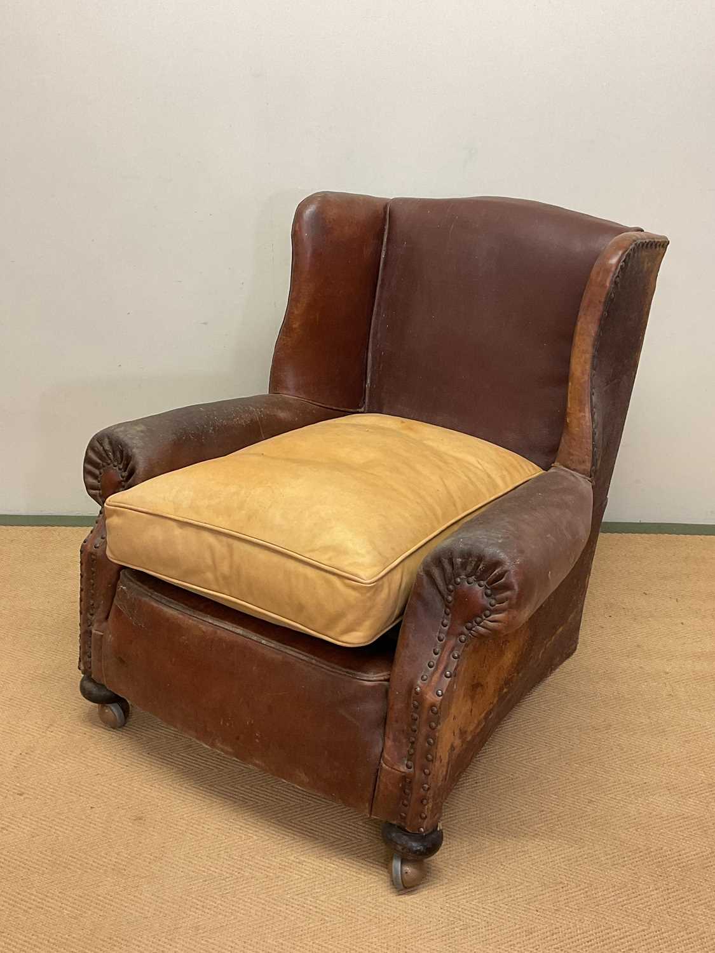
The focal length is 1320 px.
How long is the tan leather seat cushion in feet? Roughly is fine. 2 feet
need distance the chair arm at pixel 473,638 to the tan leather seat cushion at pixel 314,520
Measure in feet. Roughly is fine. 1 foot
